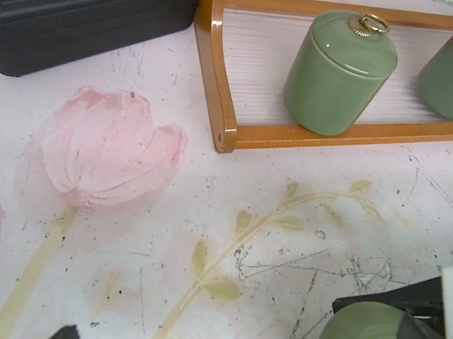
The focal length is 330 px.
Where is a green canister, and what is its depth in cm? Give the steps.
Position in the image: (345, 61)
Endpoints: (298, 53), (378, 89)
Apparent span = √((378 − 298)² + (89 − 53)²) = 88 px
Actual span ≈ 6.9 cm
Distance from the camera = focal length × actual span ÷ apparent span = 330 × 6.9 ÷ 88 = 25.9 cm
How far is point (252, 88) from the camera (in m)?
0.336
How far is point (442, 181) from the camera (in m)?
0.355
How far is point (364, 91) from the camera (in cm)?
26.1
